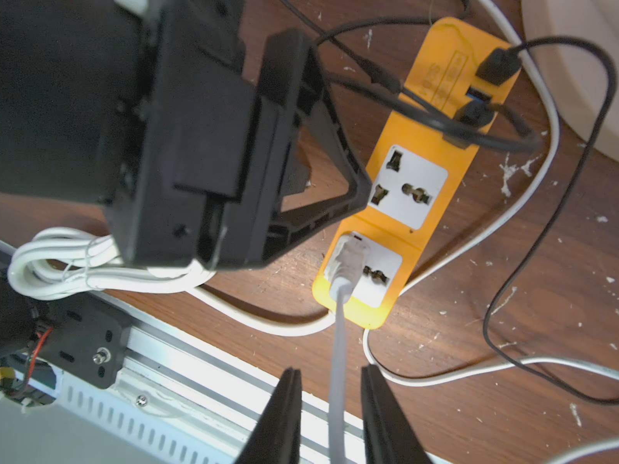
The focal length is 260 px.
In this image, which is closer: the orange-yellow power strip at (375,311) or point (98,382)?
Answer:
the orange-yellow power strip at (375,311)
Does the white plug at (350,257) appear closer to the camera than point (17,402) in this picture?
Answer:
yes
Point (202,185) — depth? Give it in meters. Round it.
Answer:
0.07 m
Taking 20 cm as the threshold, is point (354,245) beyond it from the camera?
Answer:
no
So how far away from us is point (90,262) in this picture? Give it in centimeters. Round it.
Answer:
19 cm
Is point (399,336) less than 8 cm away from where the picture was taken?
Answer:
no
